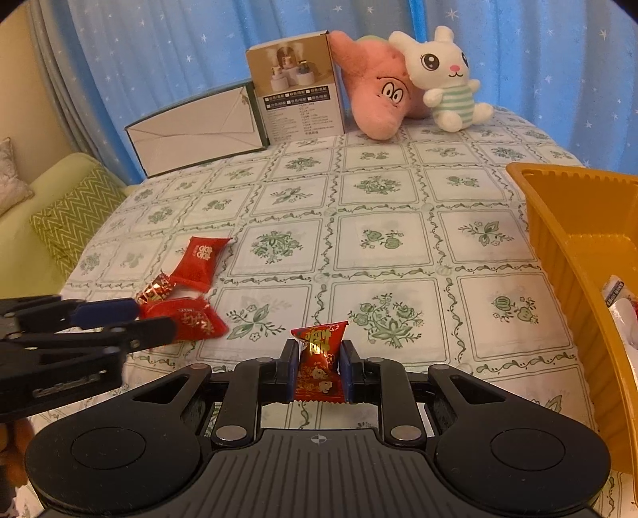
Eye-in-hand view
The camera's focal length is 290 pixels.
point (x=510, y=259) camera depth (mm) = 218
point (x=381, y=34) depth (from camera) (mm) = 466
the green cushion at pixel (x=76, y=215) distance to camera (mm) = 852
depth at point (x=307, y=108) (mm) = 439
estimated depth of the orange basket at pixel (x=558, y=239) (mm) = 141
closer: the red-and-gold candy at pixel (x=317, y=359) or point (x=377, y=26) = red-and-gold candy at pixel (x=317, y=359)
